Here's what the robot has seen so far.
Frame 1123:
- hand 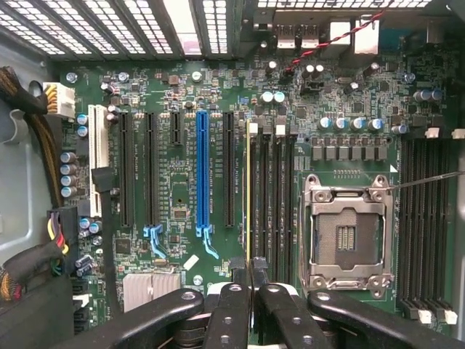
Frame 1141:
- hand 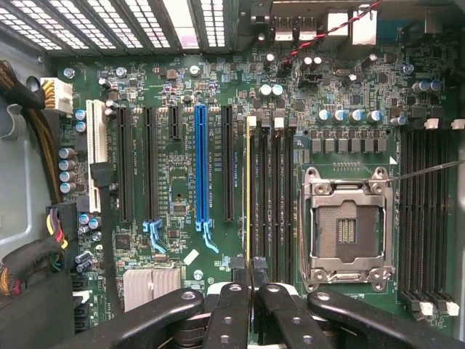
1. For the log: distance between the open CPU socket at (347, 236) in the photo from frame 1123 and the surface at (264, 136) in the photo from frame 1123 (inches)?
4.2 inches
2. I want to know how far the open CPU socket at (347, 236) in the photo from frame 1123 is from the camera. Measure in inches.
9.2 inches
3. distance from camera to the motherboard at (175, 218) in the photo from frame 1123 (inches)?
9.2 inches
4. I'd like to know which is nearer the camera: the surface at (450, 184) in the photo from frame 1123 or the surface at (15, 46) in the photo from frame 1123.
the surface at (15, 46) in the photo from frame 1123
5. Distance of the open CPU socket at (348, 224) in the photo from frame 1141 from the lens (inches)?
9.1 inches
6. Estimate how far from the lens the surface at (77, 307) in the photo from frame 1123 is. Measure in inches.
8.8 inches
